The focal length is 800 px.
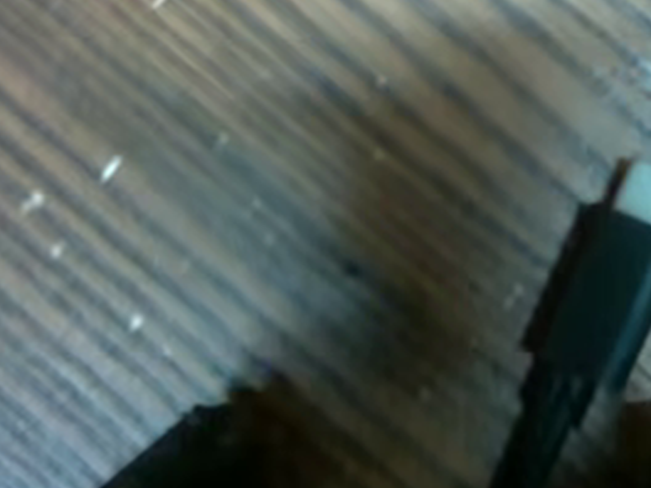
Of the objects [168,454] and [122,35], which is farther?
[122,35]

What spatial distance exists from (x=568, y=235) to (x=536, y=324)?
1.2 cm

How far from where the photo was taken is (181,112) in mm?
106

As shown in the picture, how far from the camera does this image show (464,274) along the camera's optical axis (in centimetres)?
10.1

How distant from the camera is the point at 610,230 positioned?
97 mm

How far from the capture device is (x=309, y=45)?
0.338 ft

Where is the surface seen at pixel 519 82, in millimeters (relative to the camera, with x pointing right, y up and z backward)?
(25, 21, -99)

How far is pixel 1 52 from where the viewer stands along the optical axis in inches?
4.31

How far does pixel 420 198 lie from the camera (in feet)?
0.33

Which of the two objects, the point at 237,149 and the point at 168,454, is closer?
the point at 168,454

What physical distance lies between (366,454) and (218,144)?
0.04 meters

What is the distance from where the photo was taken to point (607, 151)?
97 millimetres

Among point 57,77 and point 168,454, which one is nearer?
point 168,454

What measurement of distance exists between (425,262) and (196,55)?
4.0 centimetres

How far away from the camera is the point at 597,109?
9.7 cm

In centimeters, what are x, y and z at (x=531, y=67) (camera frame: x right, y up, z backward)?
(2.6, 2.3, -9.8)

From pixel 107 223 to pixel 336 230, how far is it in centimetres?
2.9

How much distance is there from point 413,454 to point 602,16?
61mm

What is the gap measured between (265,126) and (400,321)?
0.03m

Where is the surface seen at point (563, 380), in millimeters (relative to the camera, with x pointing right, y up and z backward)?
(30, -17, -99)

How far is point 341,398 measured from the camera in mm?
104
